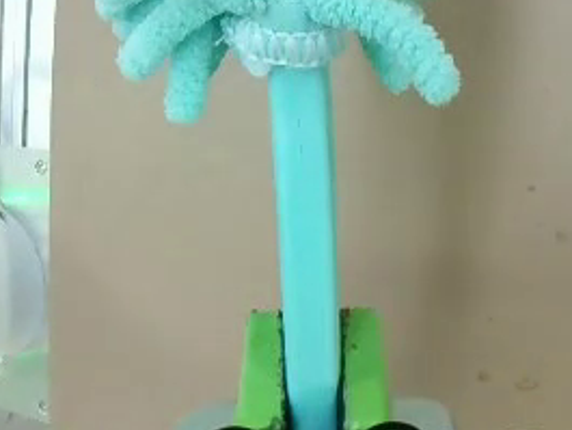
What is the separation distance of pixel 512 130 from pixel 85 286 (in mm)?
260

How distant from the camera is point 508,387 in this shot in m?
0.378

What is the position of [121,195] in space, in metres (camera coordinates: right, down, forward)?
(-0.093, -0.010, 0.436)

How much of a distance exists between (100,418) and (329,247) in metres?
0.385

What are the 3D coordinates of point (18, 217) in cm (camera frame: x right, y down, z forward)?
(-22.2, 0.5, 62.1)

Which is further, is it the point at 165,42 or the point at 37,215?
the point at 37,215

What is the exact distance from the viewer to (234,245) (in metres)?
0.417

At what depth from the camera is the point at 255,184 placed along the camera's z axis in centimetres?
40.7

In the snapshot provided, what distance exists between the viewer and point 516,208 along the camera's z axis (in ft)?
1.194

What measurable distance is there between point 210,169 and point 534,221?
0.171 meters

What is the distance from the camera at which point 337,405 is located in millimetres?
127

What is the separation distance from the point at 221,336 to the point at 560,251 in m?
0.187

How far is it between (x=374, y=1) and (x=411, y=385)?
0.319 metres

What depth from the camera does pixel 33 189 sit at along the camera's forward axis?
615 mm

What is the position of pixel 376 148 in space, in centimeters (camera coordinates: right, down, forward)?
(4.5, -3.3, 38.3)

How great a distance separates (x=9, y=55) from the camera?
0.617 m

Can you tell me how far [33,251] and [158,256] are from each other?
0.229 m

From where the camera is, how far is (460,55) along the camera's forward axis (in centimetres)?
36.2

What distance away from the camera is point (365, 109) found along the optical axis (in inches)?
15.02
